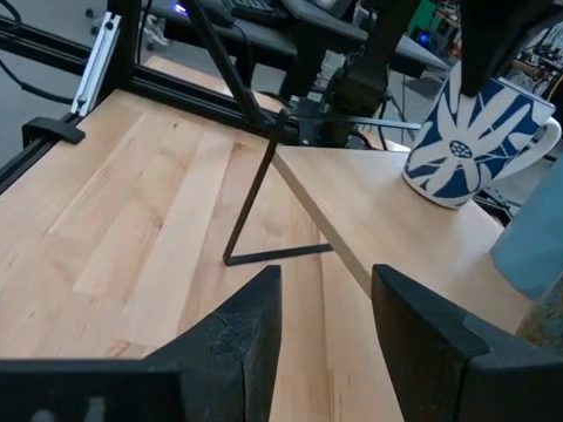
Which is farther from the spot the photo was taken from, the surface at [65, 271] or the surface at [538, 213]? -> The surface at [65, 271]
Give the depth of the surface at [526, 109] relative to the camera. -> 26.1 cm
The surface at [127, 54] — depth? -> 56.8 cm
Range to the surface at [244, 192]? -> 50.5 cm
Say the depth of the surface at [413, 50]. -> 100.3 cm
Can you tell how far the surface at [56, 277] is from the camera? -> 32.3 cm
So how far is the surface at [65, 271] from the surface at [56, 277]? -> 0.8 cm
